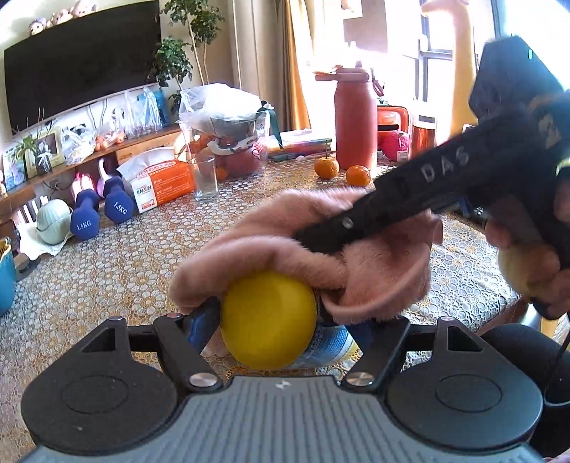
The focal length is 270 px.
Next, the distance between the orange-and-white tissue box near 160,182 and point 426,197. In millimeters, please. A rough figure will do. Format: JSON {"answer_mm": 494}
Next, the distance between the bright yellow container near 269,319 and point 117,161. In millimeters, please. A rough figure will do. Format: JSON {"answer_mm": 1664}
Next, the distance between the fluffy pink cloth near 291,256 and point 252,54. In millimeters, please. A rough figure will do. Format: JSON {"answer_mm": 1802}
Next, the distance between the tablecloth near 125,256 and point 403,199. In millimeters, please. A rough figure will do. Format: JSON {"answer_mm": 388}
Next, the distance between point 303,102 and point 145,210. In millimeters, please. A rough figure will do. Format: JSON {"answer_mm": 1360}
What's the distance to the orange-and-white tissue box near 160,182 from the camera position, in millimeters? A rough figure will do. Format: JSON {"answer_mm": 476}
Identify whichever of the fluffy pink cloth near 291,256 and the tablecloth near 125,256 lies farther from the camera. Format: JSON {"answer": "tablecloth"}
